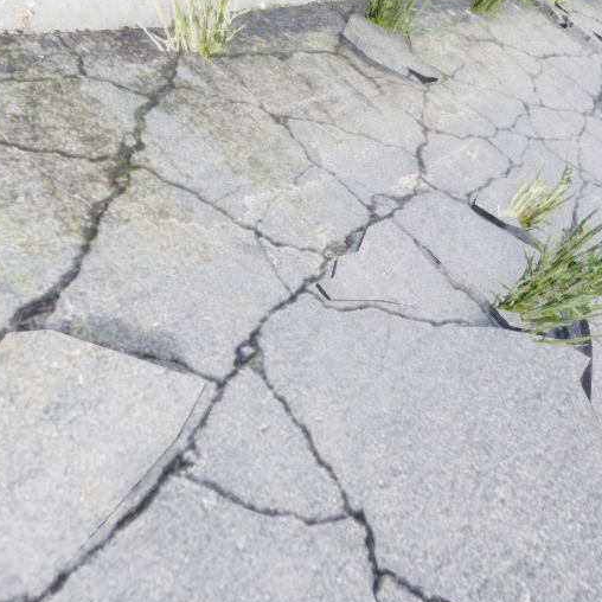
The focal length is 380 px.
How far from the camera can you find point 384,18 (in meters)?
2.53

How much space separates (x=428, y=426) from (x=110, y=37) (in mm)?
2126

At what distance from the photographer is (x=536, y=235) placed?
6.02 feet

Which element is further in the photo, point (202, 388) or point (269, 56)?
point (269, 56)

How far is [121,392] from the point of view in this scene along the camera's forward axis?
99cm

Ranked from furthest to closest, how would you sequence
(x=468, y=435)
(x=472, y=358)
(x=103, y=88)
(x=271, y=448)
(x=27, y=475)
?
1. (x=103, y=88)
2. (x=472, y=358)
3. (x=468, y=435)
4. (x=271, y=448)
5. (x=27, y=475)

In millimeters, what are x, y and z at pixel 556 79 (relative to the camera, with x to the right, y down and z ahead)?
(2172, -1878, 3030)

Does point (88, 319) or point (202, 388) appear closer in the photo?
point (202, 388)

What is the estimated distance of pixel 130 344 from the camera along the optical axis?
1.13 m

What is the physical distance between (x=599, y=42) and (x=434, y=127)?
363cm

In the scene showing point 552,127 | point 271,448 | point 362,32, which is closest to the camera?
point 271,448

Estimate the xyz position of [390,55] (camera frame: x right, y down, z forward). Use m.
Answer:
(0.54, -1.48, 2.21)

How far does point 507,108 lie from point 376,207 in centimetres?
167

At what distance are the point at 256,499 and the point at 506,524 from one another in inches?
29.3

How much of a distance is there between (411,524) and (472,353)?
2.05 feet

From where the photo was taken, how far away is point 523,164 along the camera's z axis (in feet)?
7.25

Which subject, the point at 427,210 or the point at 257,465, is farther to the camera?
the point at 427,210

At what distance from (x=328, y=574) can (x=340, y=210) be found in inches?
49.5

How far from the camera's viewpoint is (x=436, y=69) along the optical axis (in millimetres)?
2511

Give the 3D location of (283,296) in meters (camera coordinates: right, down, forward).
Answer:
(-0.06, -0.02, 1.34)

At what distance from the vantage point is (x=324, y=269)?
1.44 metres

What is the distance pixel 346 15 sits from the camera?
2.53 m

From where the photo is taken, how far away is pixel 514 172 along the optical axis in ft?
7.02
